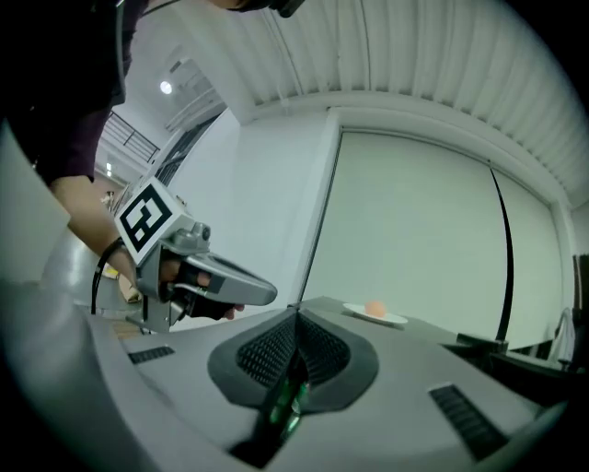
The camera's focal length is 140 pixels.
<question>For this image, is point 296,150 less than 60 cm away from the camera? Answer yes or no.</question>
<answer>No.</answer>
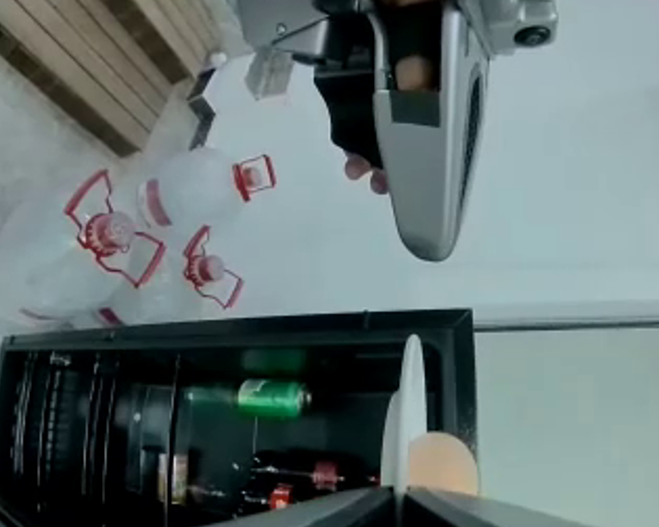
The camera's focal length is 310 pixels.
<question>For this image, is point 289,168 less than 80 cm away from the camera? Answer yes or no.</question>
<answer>No.</answer>
